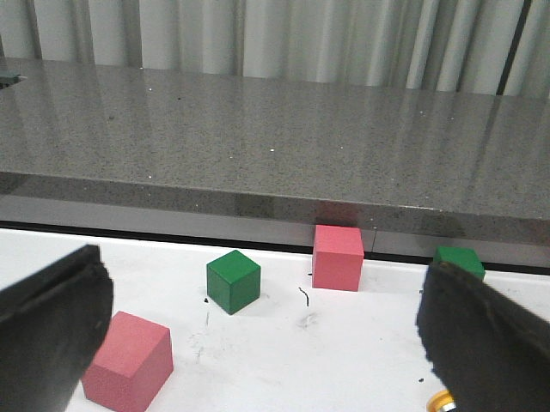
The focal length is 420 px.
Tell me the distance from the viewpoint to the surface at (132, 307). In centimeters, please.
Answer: 50.7 cm
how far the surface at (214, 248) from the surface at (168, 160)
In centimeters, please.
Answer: 15.4 cm
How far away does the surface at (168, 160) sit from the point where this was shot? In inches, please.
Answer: 25.6 in
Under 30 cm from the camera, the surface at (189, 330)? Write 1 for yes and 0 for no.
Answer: 0
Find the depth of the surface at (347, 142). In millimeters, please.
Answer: 763 mm
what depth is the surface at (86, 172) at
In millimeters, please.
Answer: 606 mm
